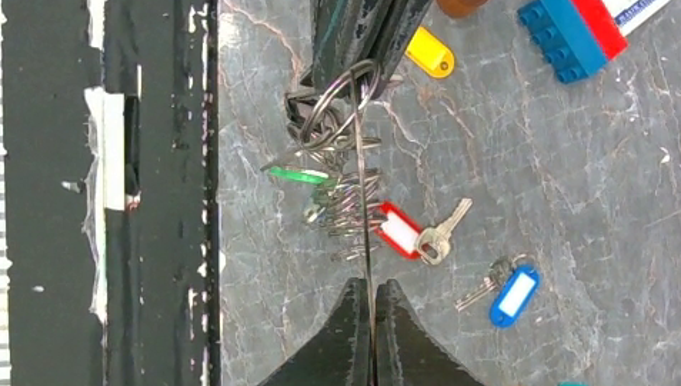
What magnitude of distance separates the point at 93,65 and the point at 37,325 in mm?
156

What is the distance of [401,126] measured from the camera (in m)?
0.414

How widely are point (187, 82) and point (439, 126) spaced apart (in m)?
0.165

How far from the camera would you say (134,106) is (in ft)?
1.261

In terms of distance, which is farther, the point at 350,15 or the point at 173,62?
the point at 173,62

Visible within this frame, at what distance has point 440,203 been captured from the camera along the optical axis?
1.378ft

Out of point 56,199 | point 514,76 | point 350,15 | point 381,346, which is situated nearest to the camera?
point 381,346

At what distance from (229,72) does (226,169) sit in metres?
0.060

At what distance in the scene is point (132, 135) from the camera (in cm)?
38.4

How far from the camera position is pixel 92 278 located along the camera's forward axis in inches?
14.81

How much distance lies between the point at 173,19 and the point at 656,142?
1.154 ft

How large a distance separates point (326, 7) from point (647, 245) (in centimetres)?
39.7

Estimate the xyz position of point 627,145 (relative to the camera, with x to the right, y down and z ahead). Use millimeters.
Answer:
(214, -36, 447)

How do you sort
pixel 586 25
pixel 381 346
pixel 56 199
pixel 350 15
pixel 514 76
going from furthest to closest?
pixel 514 76 → pixel 586 25 → pixel 56 199 → pixel 350 15 → pixel 381 346

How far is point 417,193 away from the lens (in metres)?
0.417

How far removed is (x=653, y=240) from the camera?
1.486 feet

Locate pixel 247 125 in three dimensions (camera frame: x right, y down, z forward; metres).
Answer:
(-0.057, -0.042, 0.395)

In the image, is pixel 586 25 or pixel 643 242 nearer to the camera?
pixel 586 25

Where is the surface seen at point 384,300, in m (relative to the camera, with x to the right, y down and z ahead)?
(0.010, 0.023, 0.128)

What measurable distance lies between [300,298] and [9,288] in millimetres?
170

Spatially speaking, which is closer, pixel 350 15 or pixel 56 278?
pixel 350 15

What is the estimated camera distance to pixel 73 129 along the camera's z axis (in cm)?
37.3

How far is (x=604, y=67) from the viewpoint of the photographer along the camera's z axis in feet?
1.450
